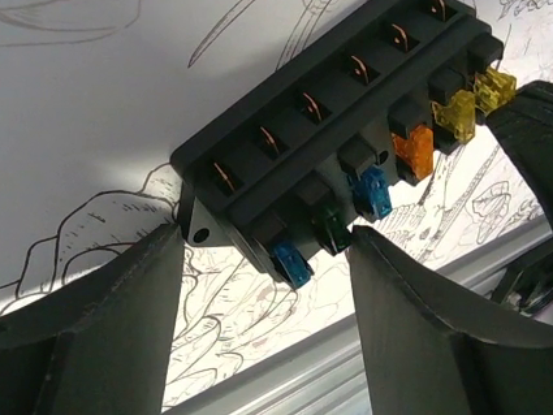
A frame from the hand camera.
line length the surface at (x=245, y=94) to the aluminium rail near (x=328, y=367) - 20.3 centimetres
the surface at (x=397, y=172) camera depth - 15.2 centimetres
the aluminium rail near (x=328, y=367) camera distance - 29.5 centimetres
the surface at (x=35, y=268) to the fuse box near (x=320, y=126) dist - 8.2 centimetres
measured depth of the fuse box near (x=320, y=126) - 13.2 centimetres
the surface at (x=245, y=94) distance to camera - 13.6 centimetres
